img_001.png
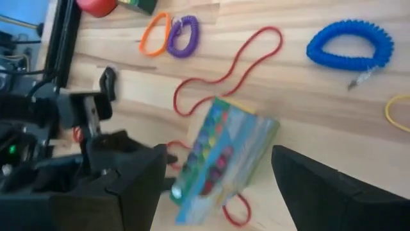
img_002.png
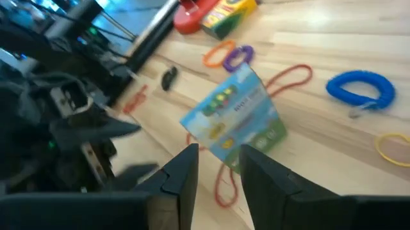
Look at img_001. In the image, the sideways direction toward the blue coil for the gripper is right.
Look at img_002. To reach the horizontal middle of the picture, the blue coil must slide left.
